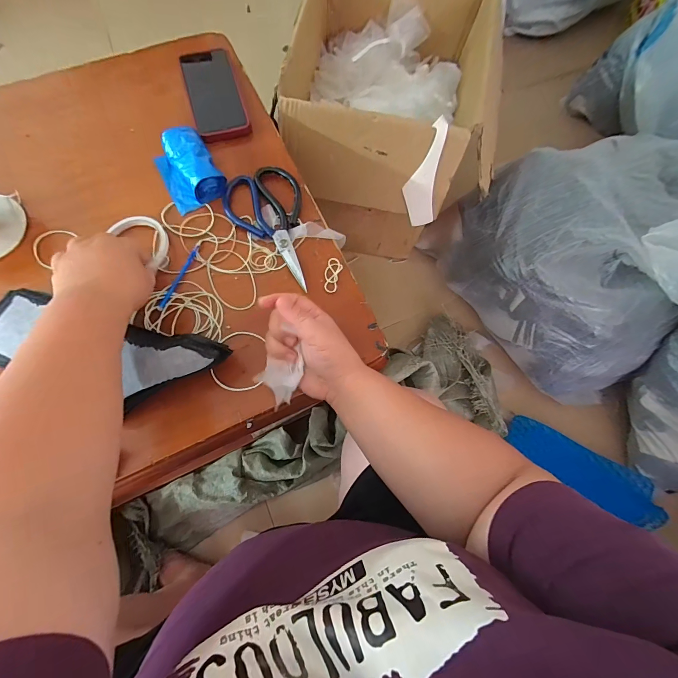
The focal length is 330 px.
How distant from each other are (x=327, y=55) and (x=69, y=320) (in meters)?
0.784

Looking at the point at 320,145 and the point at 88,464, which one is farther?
the point at 320,145

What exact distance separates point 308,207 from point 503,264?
1.342 feet

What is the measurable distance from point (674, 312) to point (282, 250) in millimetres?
682

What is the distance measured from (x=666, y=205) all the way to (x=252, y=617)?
989mm

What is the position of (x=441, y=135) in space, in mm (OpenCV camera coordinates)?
(163, -325, 521)

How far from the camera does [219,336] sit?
40.2 centimetres

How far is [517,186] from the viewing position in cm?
67.1

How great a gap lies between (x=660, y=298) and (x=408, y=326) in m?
0.513

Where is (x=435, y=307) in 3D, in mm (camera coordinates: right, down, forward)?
(264, -87, 896)

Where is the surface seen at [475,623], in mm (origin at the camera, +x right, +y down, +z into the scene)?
(68, 140, 161)

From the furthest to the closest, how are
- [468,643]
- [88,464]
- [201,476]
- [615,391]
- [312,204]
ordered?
1. [615,391]
2. [201,476]
3. [312,204]
4. [88,464]
5. [468,643]

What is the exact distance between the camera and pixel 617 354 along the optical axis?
64.9cm

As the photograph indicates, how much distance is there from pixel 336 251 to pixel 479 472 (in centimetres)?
31.5

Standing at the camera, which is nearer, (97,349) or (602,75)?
(97,349)

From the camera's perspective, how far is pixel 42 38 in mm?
1123

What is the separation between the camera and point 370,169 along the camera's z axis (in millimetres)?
577

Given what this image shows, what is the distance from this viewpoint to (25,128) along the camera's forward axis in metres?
0.477

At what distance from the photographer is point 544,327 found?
654mm

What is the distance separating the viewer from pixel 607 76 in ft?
3.386

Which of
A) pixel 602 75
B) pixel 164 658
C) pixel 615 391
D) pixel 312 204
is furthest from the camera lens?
pixel 602 75

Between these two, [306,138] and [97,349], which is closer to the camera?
[97,349]

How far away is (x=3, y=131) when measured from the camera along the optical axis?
1.547ft
